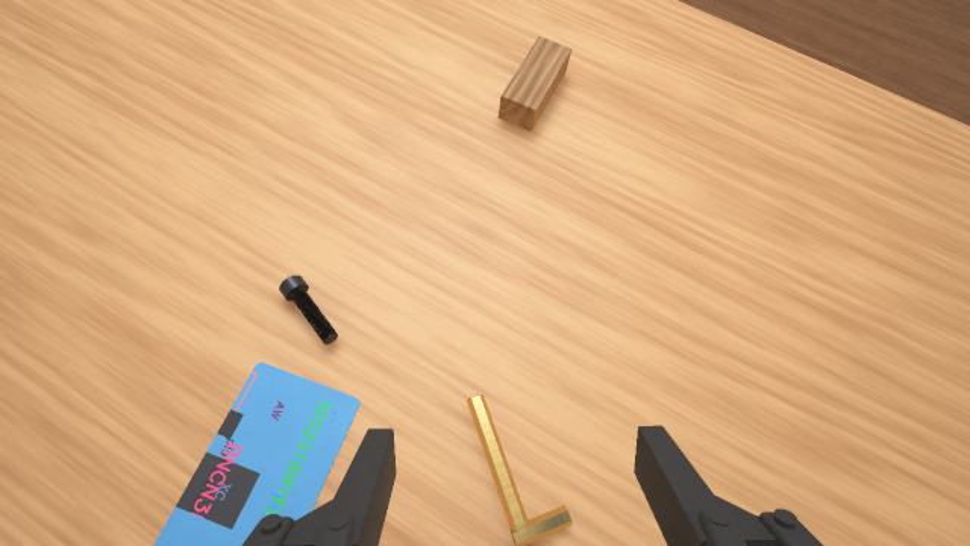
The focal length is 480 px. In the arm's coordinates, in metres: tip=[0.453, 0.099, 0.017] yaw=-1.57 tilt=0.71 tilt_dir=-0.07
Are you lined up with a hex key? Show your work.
Hex key: at (508, 487)
Spot straight below the gripper: (496, 462)
Gap right in the picture ≈ 0.005 m
Gap up in the picture ≈ -0.010 m
Picture right, in the arm's axes = (cos(yaw), sin(yaw)) = (cos(-1.57), sin(-1.57)) = (0.001, -1.000)
Picture up, in the arm's axes = (-sin(yaw), cos(yaw)) = (1.000, 0.001)
Move = gap right × picture right + gap up × picture up = 0.005 × (0.001, -1.000) + (-0.010) × (1.000, 0.001) = (-0.010, -0.005) m
Goal = tip + move = (0.453, 0.099) + (-0.010, -0.005) = (0.443, 0.094) m
Distance to move = √((-0.010)² + (-0.005)²) = 0.011 m
Lined up (within 0.02 m)? 0.011 < 0.02, so yes
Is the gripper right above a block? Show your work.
Block: at (534, 84)
Spot straight below the gripper: (496, 462)
Gap right in the picture ≈ 0.025 m
Gap up in the picture ≈ 0.213 m
Picture right, in the arm's axes = (cos(yaw), sin(yaw)) = (cos(-1.57), sin(-1.57)) = (0.001, -1.000)
Picture up, in the arm's axes = (-sin(yaw), cos(yaw)) = (1.000, 0.001)
Move = gap right × picture right + gap up × picture up = 0.025 × (0.001, -1.000) + 0.213 × (1.000, 0.001) = (0.213, -0.025) m
Goal = tip + move = (0.453, 0.099) + (0.213, -0.025) = (0.666, 0.074) m
Distance to move = √(0.213² + (-0.025)²) = 0.214 m
Lined up (within 0.02 m)? 0.214 ≥ 0.02, so no
